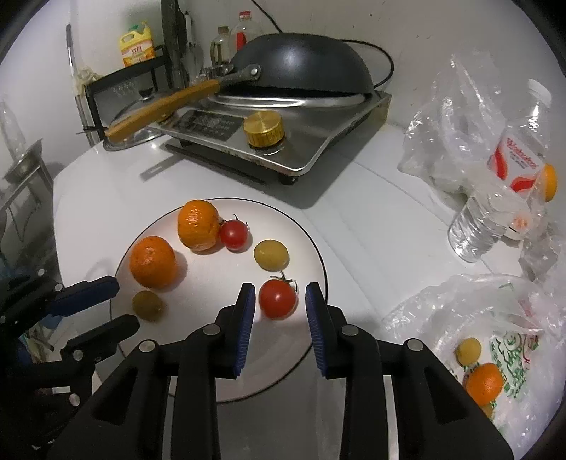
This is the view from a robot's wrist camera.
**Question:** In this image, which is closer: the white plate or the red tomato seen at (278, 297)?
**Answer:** The red tomato

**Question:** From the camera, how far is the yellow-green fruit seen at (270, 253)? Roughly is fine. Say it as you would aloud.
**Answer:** One hundred sixty-nine millimetres

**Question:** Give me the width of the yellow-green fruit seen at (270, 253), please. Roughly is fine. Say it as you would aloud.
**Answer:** Twenty-eight millimetres

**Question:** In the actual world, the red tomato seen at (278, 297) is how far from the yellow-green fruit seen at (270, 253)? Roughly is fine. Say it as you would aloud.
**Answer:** Thirty-nine millimetres

